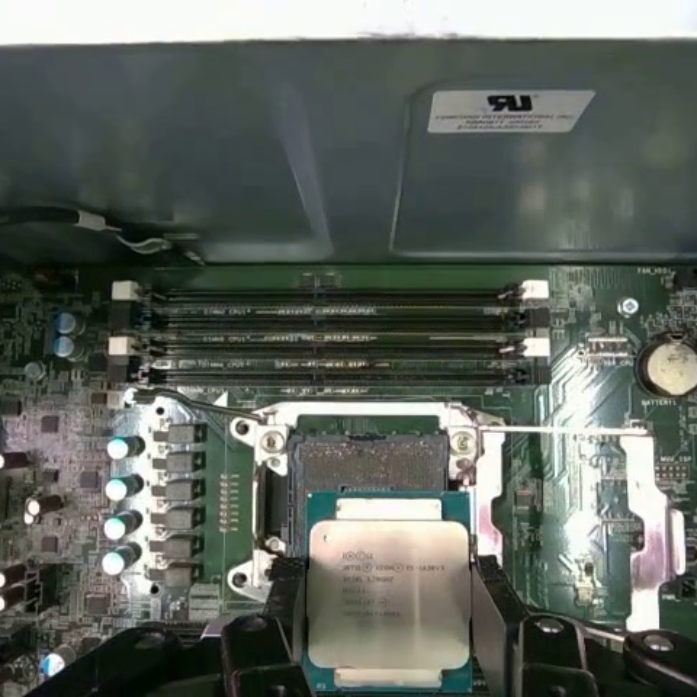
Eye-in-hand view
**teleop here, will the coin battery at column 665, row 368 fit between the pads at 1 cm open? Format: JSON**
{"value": false}

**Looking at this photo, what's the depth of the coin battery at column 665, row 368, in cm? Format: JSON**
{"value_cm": 21.1}

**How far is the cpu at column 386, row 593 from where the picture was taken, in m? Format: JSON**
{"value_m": 0.151}

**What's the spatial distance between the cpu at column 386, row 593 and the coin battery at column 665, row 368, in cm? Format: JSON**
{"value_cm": 13.5}

